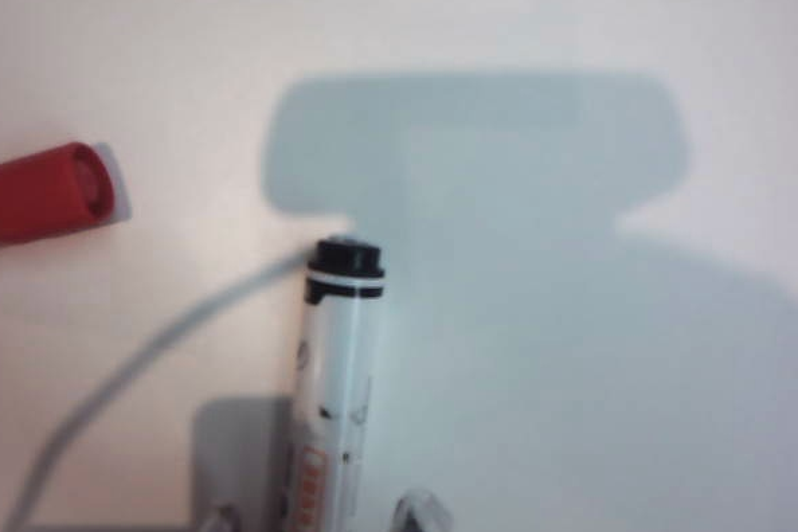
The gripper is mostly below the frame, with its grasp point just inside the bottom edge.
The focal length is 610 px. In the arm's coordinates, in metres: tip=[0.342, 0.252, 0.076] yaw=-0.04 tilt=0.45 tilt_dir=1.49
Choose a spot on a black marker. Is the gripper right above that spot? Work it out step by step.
Black marker: at (331, 419)
Going straight down, the gripper lands at: (328, 455)
Gap right in the picture ~ 0.000 m
Gap up in the picture ~ 0.007 m
Picture right, in the arm's axes = (cos(yaw), sin(yaw)) = (cos(-0.04), sin(-0.04)) = (0.999, -0.040)
Picture up, in the arm's axes = (-sin(yaw), cos(yaw)) = (0.040, 0.999)
Move = gap right * picture right + gap up * picture up = 0.000 * (0.999, -0.040) + 0.007 * (0.040, 0.999) = (0.000, 0.007) m
Goal = tip + move = (0.342, 0.252) + (0.000, 0.007) = (0.342, 0.259) m
Distance to move = sqrt(0.000**2 + 0.007**2) = 0.007 m
Lined up (within 0.02 m)? 0.007 < 0.02, so yes
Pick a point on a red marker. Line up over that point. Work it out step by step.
Red marker: at (23, 199)
Going straight down, the gripper lands at: (328, 455)
Gap right in the picture ~ -0.056 m
Gap up in the picture ~ 0.048 m
Picture right, in the arm's axes = (cos(yaw), sin(yaw)) = (cos(-0.04), sin(-0.04)) = (0.999, -0.040)
Picture up, in the arm's axes = (-sin(yaw), cos(yaw)) = (0.040, 0.999)
Move = gap right * picture right + gap up * picture up = -0.056 * (0.999, -0.040) + 0.048 * (0.040, 0.999) = (-0.054, 0.050) m
Goal = tip + move = (0.342, 0.252) + (-0.054, 0.050) = (0.288, 0.302) m
Distance to move = sqrt((-0.054)**2 + 0.050**2) = 0.074 m
Already lined up (within 0.02 m)? 0.074 >= 0.02, so no
